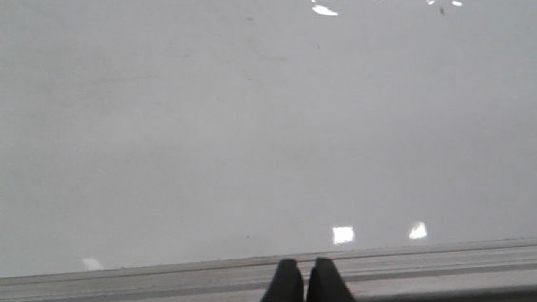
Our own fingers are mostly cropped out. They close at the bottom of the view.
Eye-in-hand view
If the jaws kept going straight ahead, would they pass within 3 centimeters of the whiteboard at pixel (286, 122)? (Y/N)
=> Y
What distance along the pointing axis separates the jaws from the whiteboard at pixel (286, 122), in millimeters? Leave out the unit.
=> 120
